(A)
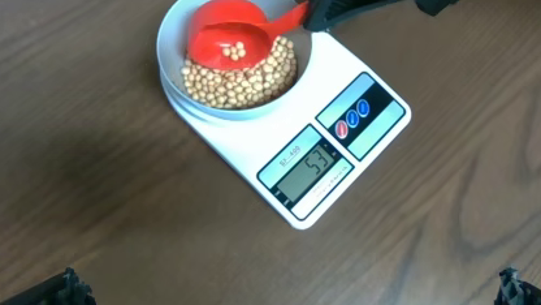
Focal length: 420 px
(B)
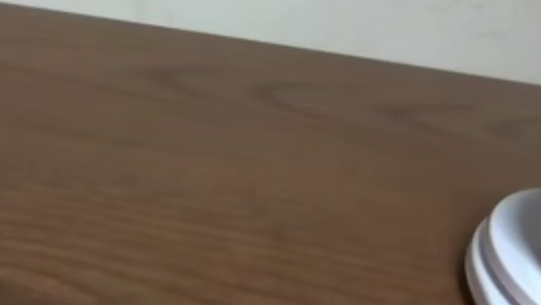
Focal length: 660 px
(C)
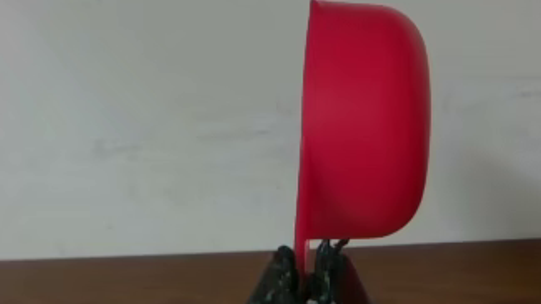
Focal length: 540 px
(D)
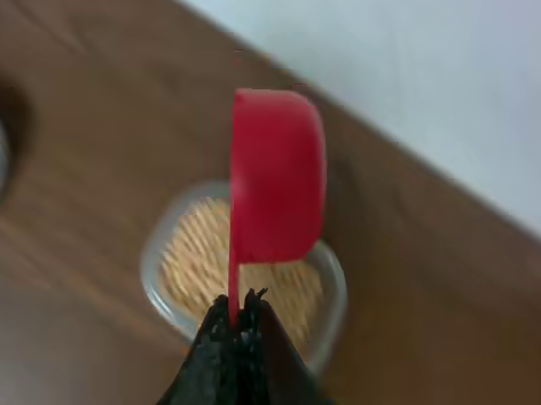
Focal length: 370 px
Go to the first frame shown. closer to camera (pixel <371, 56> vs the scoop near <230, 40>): The scoop near <230, 40>.
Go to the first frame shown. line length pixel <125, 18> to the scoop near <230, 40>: 16 cm.
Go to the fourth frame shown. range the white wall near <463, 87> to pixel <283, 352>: 42 cm.
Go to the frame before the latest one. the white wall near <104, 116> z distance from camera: 52 cm.
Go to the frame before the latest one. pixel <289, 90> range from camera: 45 cm.
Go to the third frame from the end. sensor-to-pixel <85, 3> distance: 59 cm.
